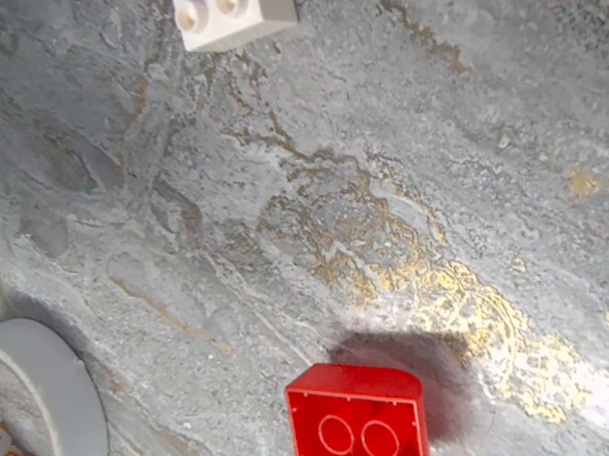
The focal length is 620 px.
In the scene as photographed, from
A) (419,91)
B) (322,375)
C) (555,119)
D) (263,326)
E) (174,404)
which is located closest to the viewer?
(555,119)

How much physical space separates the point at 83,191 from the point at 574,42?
0.661 feet

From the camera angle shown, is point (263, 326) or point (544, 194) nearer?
point (544, 194)

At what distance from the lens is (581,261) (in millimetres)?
163

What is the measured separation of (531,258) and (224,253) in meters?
0.114

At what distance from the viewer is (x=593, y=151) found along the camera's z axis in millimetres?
156

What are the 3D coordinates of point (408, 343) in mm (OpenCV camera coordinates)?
(35, 36, 200)

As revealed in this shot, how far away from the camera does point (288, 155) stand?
0.211m

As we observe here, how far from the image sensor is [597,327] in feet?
0.539

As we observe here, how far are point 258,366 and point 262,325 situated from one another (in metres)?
0.017

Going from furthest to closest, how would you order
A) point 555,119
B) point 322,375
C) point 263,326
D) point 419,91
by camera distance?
point 263,326 > point 322,375 > point 419,91 > point 555,119

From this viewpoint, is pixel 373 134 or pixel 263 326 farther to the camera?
pixel 263 326

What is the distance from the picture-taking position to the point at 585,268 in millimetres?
163

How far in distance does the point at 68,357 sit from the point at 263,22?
0.182m

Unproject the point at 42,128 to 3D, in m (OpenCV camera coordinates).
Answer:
(-0.107, -0.038, 0.277)

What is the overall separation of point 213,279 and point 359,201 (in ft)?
0.237

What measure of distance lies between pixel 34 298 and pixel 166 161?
11.2 cm

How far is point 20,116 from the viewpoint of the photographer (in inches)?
11.14

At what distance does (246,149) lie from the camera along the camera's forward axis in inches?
8.66

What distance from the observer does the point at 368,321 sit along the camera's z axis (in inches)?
8.15

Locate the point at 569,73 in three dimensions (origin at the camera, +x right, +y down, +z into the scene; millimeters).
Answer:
(71, -38, 156)

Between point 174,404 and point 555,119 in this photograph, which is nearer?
point 555,119

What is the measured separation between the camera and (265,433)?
0.245m
